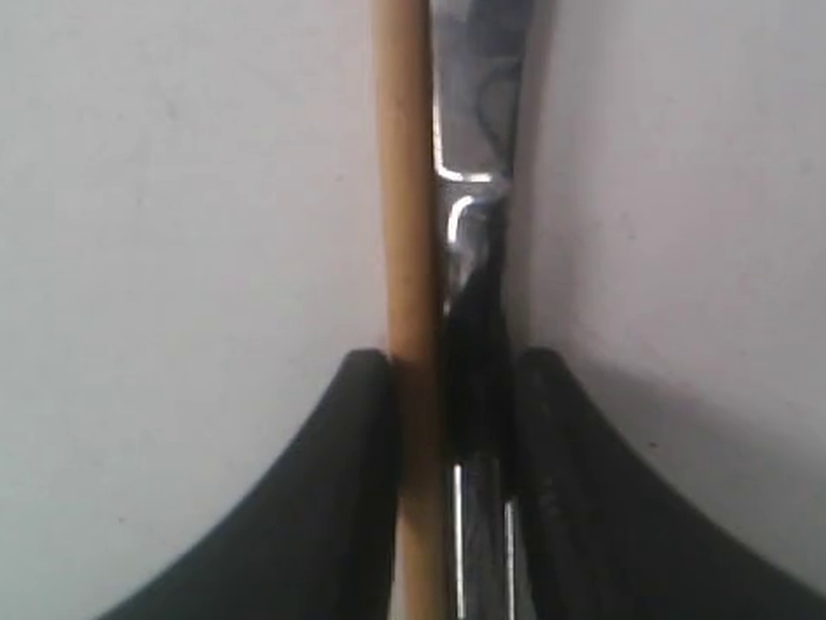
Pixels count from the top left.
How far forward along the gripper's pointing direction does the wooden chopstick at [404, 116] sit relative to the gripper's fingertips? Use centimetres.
0.5 cm
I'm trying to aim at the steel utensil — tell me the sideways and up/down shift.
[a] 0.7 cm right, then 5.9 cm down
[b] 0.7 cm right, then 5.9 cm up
b
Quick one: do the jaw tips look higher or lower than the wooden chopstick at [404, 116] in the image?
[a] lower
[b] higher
a
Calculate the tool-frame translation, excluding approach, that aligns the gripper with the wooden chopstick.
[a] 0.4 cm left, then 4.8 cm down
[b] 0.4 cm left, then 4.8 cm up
b
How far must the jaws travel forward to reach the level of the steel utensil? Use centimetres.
0.6 cm
